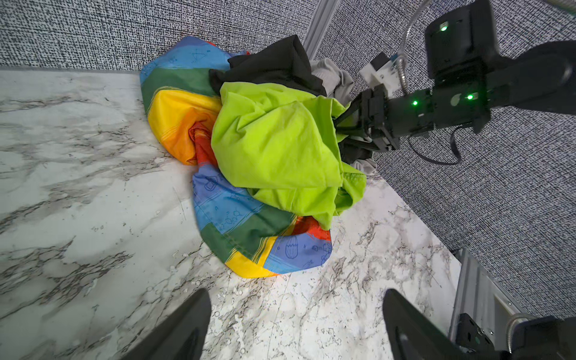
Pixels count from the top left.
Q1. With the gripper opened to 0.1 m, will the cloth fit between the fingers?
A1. no

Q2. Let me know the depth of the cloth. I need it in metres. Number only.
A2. 0.245

